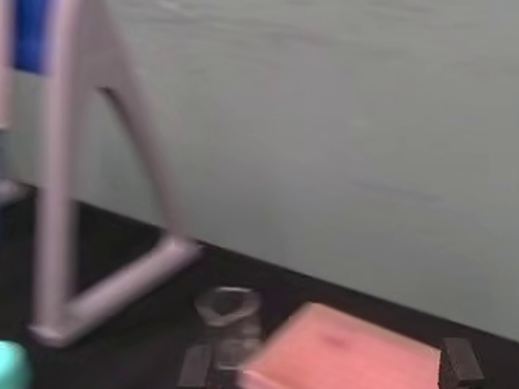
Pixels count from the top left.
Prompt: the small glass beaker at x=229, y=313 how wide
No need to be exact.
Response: roughly 4 cm

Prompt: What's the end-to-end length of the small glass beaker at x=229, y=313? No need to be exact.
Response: roughly 6 cm

